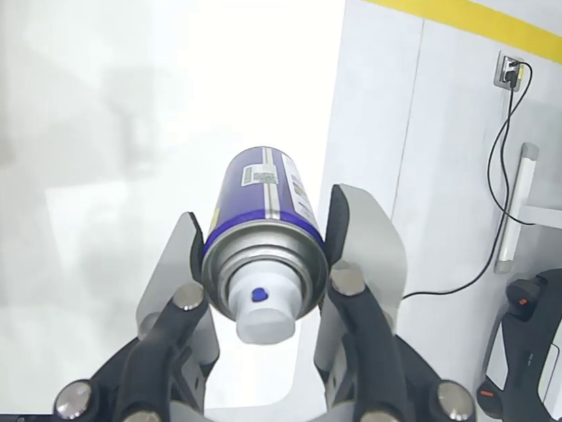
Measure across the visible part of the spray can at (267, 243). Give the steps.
Physical size: about 3.8 cm
Opposite edges: (202, 266), (317, 227)
Size in the image = sqrt((317 - 202)^2 + (266 - 227)^2) = 121 px
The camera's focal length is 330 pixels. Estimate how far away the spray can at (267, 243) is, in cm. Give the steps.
Distance = focal length * physical size / size in the image = 330 * 3.8 / 121 = 10.4 cm
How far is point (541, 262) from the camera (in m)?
1.277
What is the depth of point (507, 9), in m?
1.113
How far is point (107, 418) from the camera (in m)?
0.071
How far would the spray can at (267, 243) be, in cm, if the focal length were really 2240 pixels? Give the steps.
Distance = focal length * physical size / size in the image = 2240 * 3.8 / 121 = 70.3 cm
